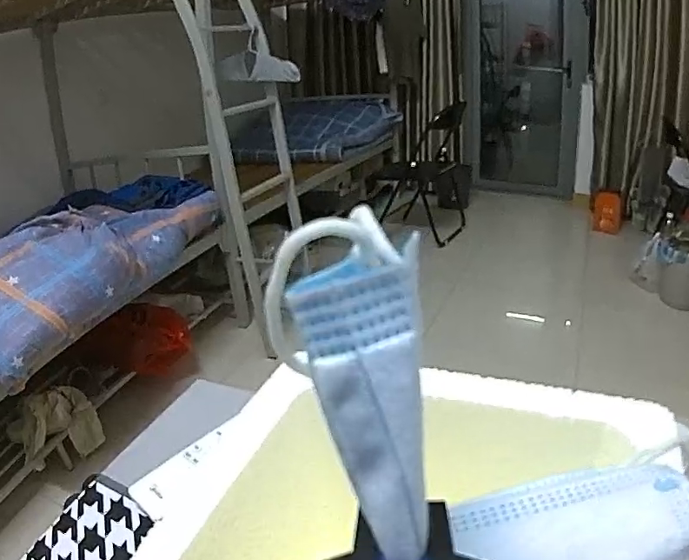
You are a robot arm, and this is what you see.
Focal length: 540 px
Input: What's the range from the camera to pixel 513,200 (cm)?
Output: 357 centimeters.
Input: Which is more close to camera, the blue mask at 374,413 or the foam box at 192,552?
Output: The blue mask.
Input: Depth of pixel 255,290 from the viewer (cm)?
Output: 185 centimeters.
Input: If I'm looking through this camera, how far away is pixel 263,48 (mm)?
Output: 1865 millimeters.
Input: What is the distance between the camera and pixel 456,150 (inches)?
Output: 140 inches.
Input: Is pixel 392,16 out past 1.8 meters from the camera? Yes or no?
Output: Yes.
